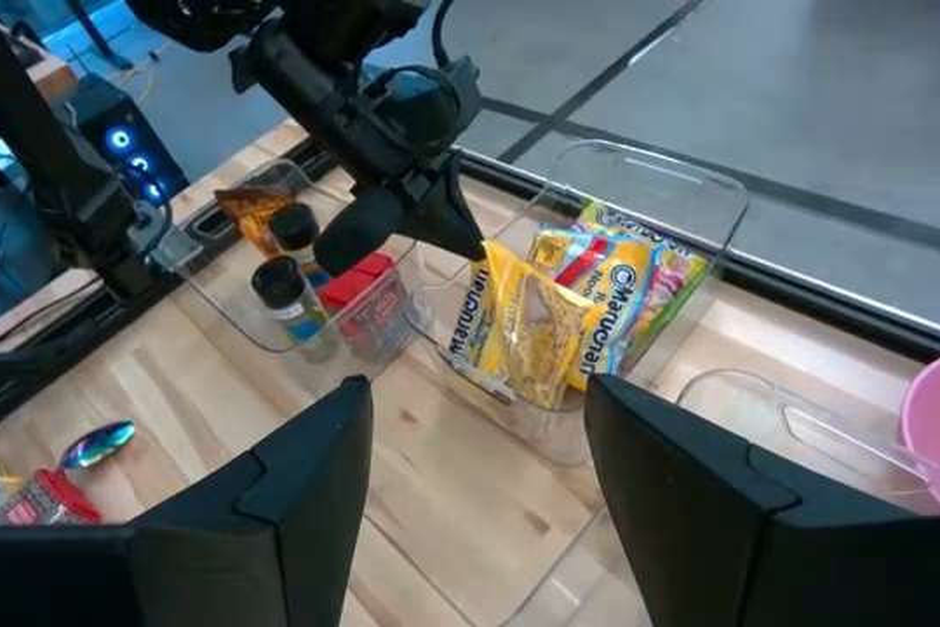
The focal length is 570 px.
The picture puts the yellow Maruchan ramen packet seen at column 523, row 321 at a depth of forty-two centimetres.
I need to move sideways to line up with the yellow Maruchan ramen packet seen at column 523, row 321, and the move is five centimetres right.
